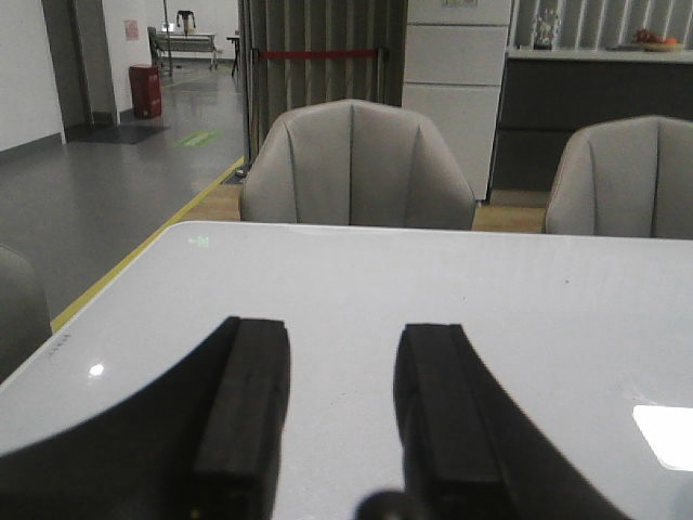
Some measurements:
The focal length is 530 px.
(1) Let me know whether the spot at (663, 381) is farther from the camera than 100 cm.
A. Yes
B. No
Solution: B. No
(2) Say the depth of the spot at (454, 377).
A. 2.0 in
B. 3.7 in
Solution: B. 3.7 in
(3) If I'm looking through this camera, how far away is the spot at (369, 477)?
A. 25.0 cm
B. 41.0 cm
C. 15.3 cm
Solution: B. 41.0 cm
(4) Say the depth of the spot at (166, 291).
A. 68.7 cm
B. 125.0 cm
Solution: A. 68.7 cm
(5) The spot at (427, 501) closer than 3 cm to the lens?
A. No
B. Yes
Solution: A. No
